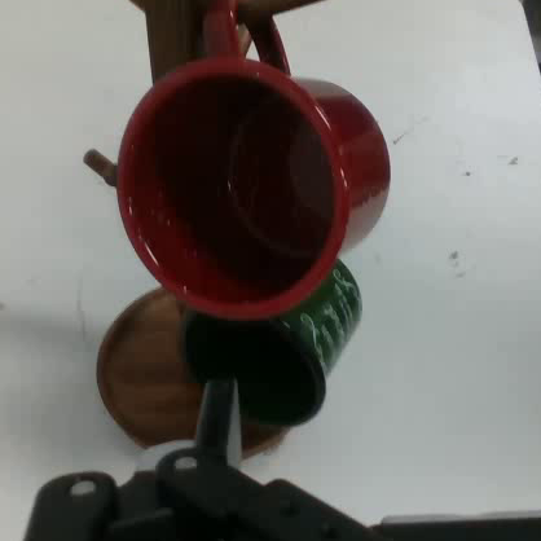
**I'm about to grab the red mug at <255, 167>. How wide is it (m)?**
Probably around 0.095 metres.

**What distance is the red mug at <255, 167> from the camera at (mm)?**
Roughly 386 millimetres from the viewpoint.

